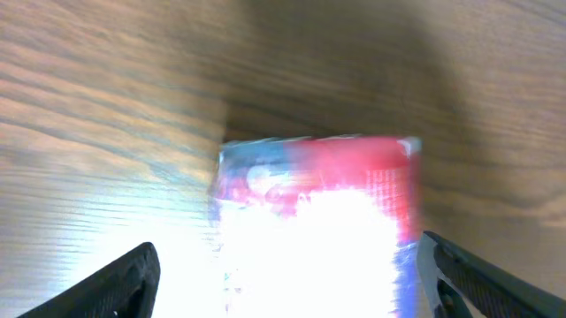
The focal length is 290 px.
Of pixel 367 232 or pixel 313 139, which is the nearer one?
pixel 367 232

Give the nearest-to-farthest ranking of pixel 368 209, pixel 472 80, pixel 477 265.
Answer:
pixel 477 265
pixel 368 209
pixel 472 80

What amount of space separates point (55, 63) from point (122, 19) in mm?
50

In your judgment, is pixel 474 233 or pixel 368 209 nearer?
pixel 368 209

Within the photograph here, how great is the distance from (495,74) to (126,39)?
298 mm

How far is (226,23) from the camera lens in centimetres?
20.0

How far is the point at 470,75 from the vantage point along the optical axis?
0.806 feet

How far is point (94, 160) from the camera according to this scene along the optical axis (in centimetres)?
18.6

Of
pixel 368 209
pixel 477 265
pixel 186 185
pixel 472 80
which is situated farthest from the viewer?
pixel 472 80

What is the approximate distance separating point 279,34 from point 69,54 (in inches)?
5.43

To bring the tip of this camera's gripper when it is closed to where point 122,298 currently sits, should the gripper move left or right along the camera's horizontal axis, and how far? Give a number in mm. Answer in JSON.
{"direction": "left", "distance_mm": 41}

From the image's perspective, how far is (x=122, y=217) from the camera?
0.191 meters

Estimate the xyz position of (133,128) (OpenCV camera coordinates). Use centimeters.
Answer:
(-9.8, -2.0, 19.0)

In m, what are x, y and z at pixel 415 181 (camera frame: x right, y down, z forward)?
(0.113, 0.020, 0.239)

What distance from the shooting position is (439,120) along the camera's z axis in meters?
0.242

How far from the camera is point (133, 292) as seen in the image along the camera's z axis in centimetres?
8.0

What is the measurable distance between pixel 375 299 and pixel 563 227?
0.261 metres

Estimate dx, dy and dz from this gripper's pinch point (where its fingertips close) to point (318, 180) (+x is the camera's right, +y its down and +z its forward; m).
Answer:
(0.019, -0.024, 0.046)

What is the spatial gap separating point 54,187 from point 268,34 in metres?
0.176

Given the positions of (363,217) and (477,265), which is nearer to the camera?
(477,265)

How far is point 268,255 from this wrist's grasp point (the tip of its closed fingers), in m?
0.054

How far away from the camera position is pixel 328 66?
218 mm

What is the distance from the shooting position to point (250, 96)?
0.206m

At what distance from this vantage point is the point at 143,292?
85 millimetres

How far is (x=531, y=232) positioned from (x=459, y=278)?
0.915 ft

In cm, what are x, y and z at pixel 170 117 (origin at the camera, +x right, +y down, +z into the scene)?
(-7.5, -2.8, 19.5)

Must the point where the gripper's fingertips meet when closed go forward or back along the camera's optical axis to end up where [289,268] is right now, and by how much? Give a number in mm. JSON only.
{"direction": "forward", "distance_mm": 52}
